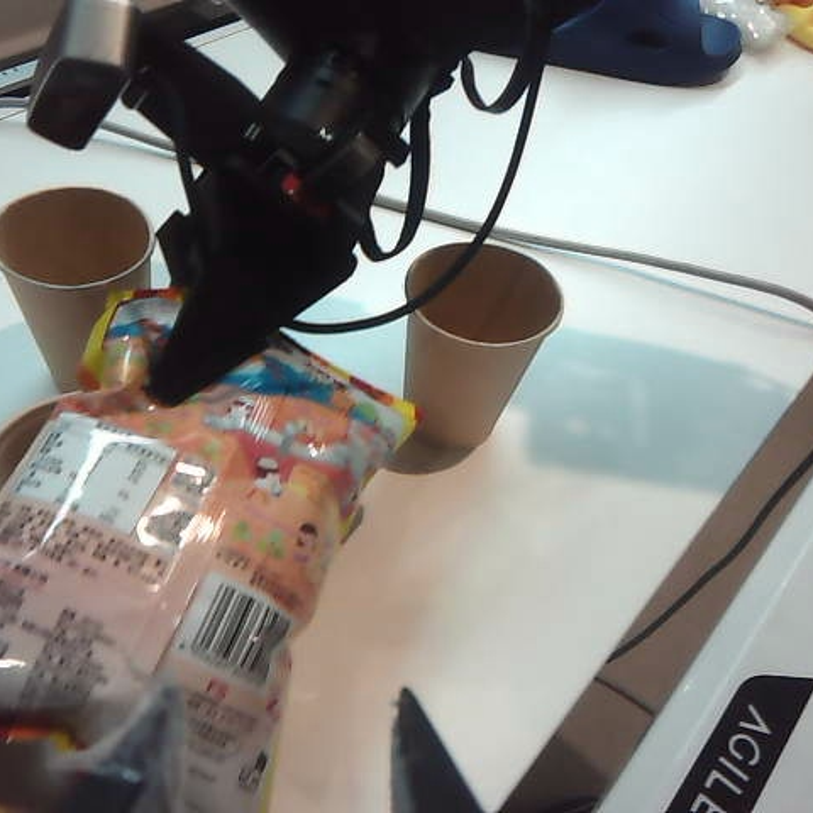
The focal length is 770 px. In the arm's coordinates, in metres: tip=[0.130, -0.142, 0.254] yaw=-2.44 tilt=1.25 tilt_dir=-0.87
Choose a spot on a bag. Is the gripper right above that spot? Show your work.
Bag: pixel (178, 558)
Where the gripper would land: below the image
Offset right in the image ≈ -0.042 m
Offset up in the image ≈ 0.085 m
Image right, in the arm's axes = (cos(yaw), sin(yaw)) = (cos(-2.44), sin(-2.44)) = (-0.764, -0.645)
Image up, in the arm's axes = (-sin(yaw), cos(yaw)) = (0.645, -0.764)
Move = offset right × image right + offset up × image up = -0.042 × (-0.764, -0.645) + 0.085 × (0.645, -0.764) = (0.087, -0.038) m
New position = tip + move = (0.130, -0.142) + (0.087, -0.038) = (0.217, -0.180) m
Distance to move = √(0.087² + (-0.038)²) = 0.095 m
Lined up (within 0.02 m)? 0.095 ≥ 0.02, so no
